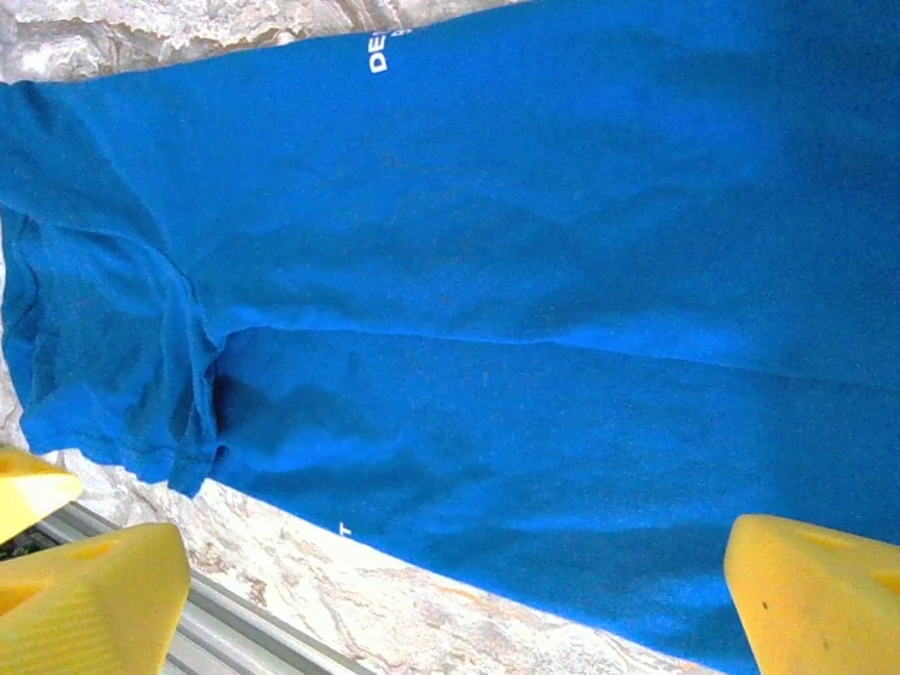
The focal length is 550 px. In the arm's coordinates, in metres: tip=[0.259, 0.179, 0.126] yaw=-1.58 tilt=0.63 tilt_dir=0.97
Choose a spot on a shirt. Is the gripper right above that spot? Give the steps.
Shirt: pixel (536, 283)
Where the gripper would land: (624, 410)
Error right in the image ≈ -0.030 m
Error up in the image ≈ 0.043 m
Image right, in the arm's axes = (cos(yaw), sin(yaw)) = (cos(-1.58), sin(-1.58)) = (-0.009, -1.000)
Image up, in the arm's axes = (-sin(yaw), cos(yaw)) = (1.000, -0.009)
Move = error right × image right + error up × image up = -0.030 × (-0.009, -1.000) + 0.043 × (1.000, -0.009) = (0.043, 0.030) m
New position = tip + move = (0.259, 0.179) + (0.043, 0.030) = (0.302, 0.209) m
Length of the move = √(0.043² + 0.030²) = 0.052 m
Lined up (within 0.02 m)? 0.052 ≥ 0.02, so no
